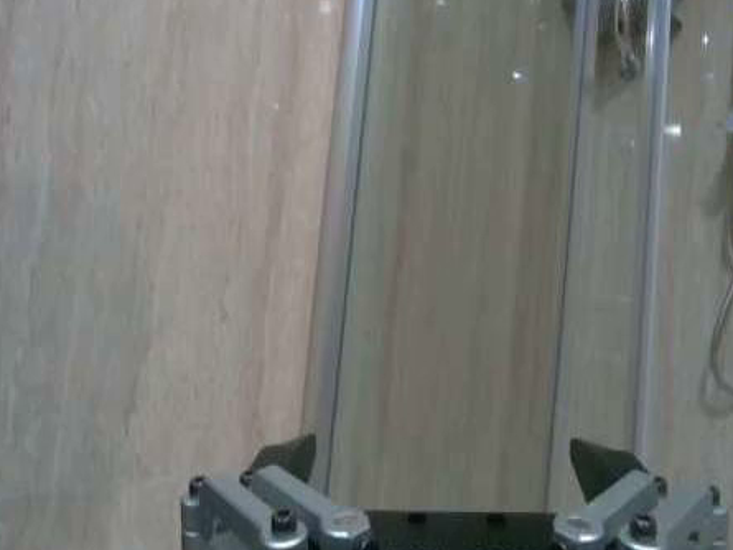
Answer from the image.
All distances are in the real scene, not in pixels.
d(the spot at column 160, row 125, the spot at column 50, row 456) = 11.5 in
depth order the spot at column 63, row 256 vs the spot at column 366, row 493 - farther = The spot at column 366, row 493
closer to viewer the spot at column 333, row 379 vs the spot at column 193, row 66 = The spot at column 193, row 66
